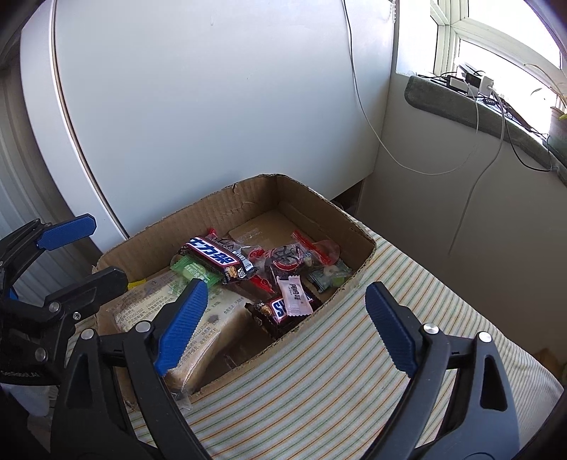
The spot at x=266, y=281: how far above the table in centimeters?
Its height is 3.3 centimeters.
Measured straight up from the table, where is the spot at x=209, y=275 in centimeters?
It's 5.6 centimeters up.
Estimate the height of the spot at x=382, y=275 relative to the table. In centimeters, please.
Its height is 0.0 centimeters.
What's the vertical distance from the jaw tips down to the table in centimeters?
I'd estimate 9.4 centimeters.
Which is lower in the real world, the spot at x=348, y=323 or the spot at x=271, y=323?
The spot at x=348, y=323 is lower.
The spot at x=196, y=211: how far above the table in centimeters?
Its height is 5.5 centimeters.
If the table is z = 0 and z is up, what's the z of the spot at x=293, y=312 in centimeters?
Its height is 4.8 centimeters.
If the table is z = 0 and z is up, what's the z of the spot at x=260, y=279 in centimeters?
It's 3.3 centimeters up.
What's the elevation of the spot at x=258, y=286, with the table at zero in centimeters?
Its height is 3.4 centimeters.
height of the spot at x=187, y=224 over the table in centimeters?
It's 4.5 centimeters up.
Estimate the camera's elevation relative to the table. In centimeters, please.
The camera is at 21.1 centimeters.
